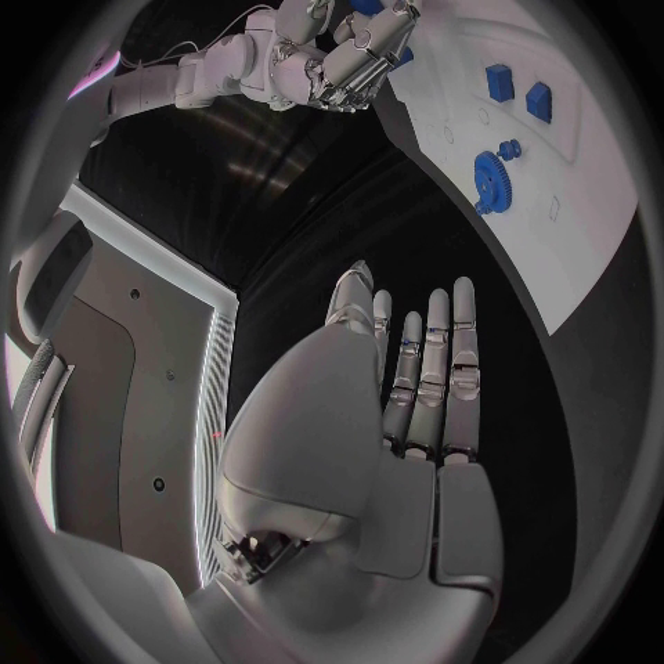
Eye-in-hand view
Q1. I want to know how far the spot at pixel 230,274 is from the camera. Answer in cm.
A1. 154.1

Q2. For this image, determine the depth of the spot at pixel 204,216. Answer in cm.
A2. 110.5

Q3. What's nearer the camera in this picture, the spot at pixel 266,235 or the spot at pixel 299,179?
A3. spot at pixel 299,179

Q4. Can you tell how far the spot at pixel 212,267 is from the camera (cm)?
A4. 145.4

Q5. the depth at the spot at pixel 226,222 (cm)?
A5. 117.1

